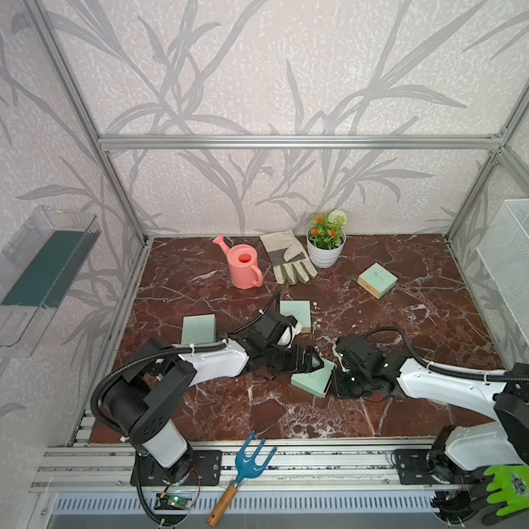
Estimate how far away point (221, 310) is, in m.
1.030
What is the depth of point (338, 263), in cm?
115.1
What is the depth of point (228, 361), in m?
0.594
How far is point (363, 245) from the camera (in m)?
1.211
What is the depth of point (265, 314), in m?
0.731
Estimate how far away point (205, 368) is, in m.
0.536
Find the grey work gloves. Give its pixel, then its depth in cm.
(291, 266), 113.0 cm
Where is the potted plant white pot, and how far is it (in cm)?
(326, 236), 102.4 cm
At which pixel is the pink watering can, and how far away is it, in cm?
(245, 273), 102.3 cm
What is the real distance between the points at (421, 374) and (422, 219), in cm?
80.2
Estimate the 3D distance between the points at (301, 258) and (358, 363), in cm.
51.8
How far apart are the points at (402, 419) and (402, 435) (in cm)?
4.0
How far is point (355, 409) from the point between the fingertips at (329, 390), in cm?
7.9
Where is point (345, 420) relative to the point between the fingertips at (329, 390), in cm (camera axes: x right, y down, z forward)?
3.5, 6.3, -3.5
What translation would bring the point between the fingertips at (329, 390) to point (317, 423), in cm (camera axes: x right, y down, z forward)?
-3.6, 6.7, -4.1
